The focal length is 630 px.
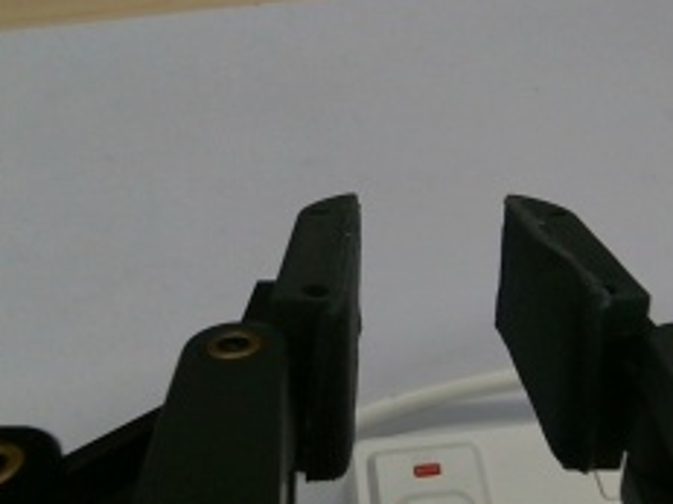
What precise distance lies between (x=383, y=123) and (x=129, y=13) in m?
0.21

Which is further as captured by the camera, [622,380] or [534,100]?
[534,100]

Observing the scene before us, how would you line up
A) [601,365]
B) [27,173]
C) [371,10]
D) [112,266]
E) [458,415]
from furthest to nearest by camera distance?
[371,10] → [27,173] → [112,266] → [458,415] → [601,365]

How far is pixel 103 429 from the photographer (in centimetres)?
19.8

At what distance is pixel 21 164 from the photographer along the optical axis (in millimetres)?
276

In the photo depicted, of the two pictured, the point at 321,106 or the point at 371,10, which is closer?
the point at 321,106

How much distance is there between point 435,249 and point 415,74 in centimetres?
11.4

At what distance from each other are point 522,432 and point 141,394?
118 millimetres

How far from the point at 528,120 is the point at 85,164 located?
197mm

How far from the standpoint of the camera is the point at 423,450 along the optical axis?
0.532 ft

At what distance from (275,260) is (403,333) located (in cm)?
5.7

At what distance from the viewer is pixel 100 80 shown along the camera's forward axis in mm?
313

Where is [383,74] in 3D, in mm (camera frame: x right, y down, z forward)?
(24, -89, 315)

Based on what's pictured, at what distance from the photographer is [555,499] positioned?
154 mm

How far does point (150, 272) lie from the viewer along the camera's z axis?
0.778 ft

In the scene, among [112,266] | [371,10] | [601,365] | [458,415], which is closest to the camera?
[601,365]

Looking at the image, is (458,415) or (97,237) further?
(97,237)

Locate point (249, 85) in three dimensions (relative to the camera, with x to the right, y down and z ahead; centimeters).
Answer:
(-4.2, -8.1, 31.0)

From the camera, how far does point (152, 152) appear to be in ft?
0.92

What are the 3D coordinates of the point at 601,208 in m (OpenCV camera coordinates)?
(0.110, -0.018, 0.253)

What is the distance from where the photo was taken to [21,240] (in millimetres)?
249

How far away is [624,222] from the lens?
24.8 cm

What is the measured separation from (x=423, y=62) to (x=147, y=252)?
16.9 centimetres
